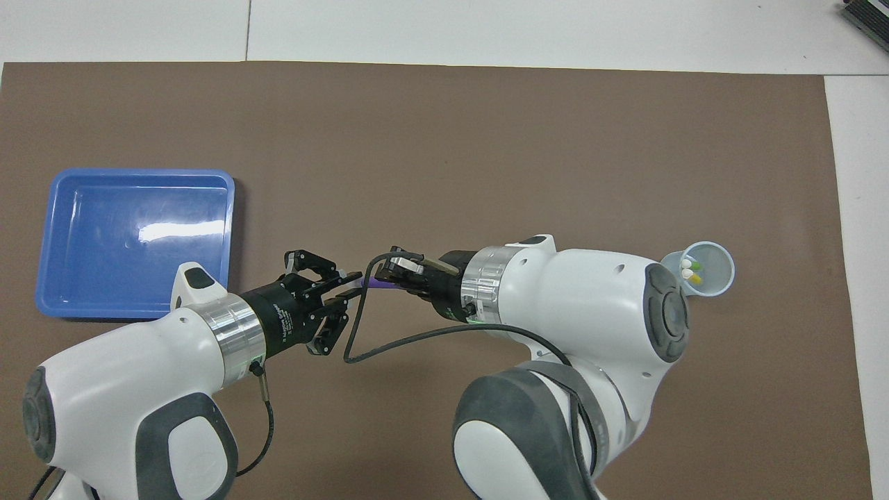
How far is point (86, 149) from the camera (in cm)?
90.1
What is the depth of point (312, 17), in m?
0.94
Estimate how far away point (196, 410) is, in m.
0.41
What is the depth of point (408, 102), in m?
0.93
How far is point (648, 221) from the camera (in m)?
0.89
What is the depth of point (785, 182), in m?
0.90
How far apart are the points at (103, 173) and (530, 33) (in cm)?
85.0
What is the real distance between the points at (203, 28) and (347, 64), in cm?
29.6
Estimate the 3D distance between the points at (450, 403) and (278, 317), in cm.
44.2
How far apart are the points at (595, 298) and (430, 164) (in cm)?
60.8
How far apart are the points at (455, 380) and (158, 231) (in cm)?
61.2
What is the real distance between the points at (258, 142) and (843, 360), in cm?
114.5
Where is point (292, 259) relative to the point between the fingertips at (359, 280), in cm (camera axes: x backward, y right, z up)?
8.5, -6.4, 3.1
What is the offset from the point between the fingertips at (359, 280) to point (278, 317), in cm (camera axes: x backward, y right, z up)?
14.8, -5.8, -2.8
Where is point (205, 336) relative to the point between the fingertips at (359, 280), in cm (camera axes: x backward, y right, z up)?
21.5, -10.1, -3.6
